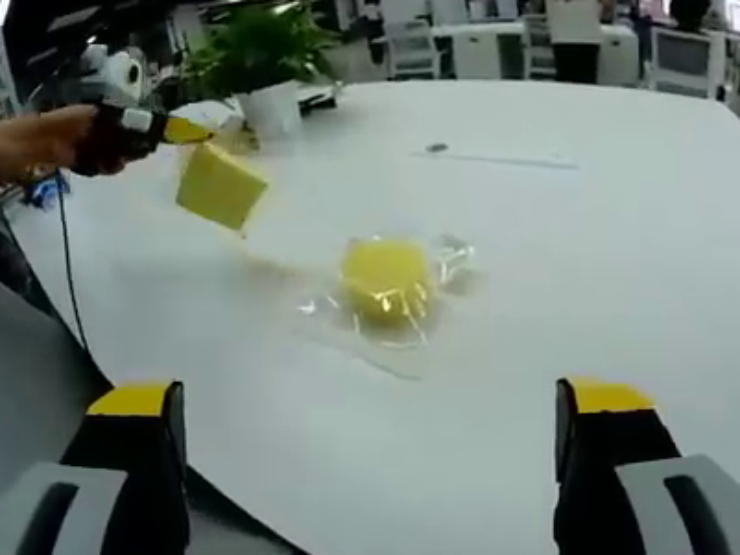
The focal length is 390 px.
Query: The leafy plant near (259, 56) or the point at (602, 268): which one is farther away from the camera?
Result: leafy plant near (259, 56)
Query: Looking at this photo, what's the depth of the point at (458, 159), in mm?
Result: 592
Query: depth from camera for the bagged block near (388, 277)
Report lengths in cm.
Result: 33.4
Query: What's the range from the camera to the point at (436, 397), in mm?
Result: 275
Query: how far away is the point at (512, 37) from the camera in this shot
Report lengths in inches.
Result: 100.6
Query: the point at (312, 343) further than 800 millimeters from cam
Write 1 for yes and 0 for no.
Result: 0
